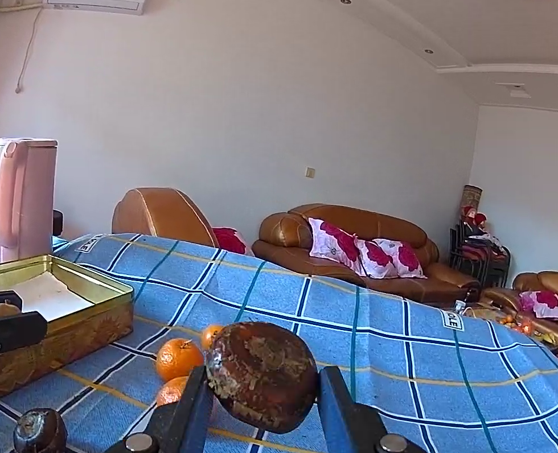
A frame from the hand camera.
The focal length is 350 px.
the spot at pixel 144,65 distance from lens: 231.4 cm.
shallower of the spot at pixel 458,401 and the dark brown wrinkled fruit seen at 262,378: The dark brown wrinkled fruit seen at 262,378.
the spot at pixel 94,11 vs the spot at pixel 288,63 closest: The spot at pixel 94,11.
range to the spot at pixel 366,378: 35.2 cm.
distance from camera to the spot at pixel 456,393: 33.9 cm.
